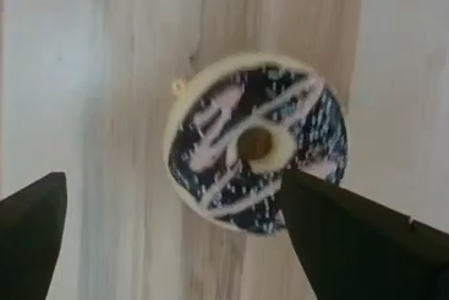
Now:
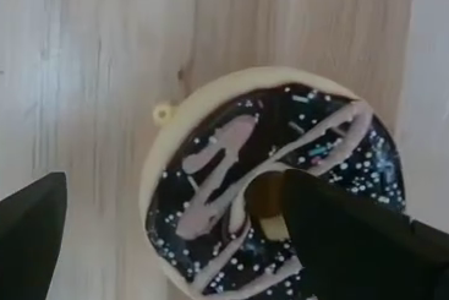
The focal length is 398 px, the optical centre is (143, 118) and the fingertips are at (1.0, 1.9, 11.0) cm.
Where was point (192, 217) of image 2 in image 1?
[200, 156]
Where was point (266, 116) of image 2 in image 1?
[249, 87]
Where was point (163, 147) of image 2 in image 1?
[179, 111]
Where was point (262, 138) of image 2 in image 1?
[247, 102]
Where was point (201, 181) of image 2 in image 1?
[205, 131]
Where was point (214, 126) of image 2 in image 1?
[214, 93]
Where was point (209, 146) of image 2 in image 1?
[211, 107]
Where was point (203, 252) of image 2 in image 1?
[208, 178]
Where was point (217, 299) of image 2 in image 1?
[217, 212]
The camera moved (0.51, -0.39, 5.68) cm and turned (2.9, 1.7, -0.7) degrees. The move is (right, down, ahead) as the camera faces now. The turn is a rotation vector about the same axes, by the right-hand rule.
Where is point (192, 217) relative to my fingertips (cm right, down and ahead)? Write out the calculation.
In image 1: (200, 156)
Lens distortion: small
Corrected for the turn = (200, 156) rotated by (-2.9, -1.7, 0.7) degrees = (188, 177)
Shift in y = 177 - 217 = -40 px
Pixels from centre = 177 - 118 = 59 px
Depth = (focal length * move down - pixels from centre * move ahead) / shift = (398 * (-0.39) - 59 * 5.68) / (-40) = (-155.22 - 335.12) / (-40) = -490.34 / (-40) = 12.3 cm
Right of the camera = (x - centre x) * depth / focal length = (192 - 143) * 12.3 / 398 = 1.5 cm
Down from the camera = (y - centre y) * depth / focal length = (217 - 118) * 12.3 / 398 = 3.1 cm
From the fingertips = (right, down, depth) - fingertips = (1.5, 3.1, 12.3) - (1.0, 1.9, 11.0) = (0.5, 1.2, 1.3) cm
Between the fingers? maybe
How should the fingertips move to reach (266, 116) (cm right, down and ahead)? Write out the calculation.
In image 1: (249, 87)
Lens distortion: small
Corrected for the turn = (249, 87) rotated by (-2.9, -1.7, 0.7) degrees = (236, 109)
Shift in x = 236 - 266 = -30 px
Pixels from centre = 236 - 143 = 93 px
Depth = (focal length * move right - pixels from centre * move ahead) / shift = (398 * 0.51 - 93 * 5.68) / (-30) = (202.98 - 528.24) / (-30) = -325.26 / (-30) = 10.8 cm
Right of the camera = (x - centre x) * depth / focal length = (266 - 143) * 10.8 / 398 = 3.3 cm
Down from the camera = (y - centre y) * depth / focal length = (116 - 118) * 10.8 / 398 = -0.1 cm
From the fingertips = (right, down, depth) - fingertips = (3.3, -0.1, 10.8) - (1.0, 1.9, 11.0) = (2.3, -2.0, -0.2) cm
Between the fingers? no
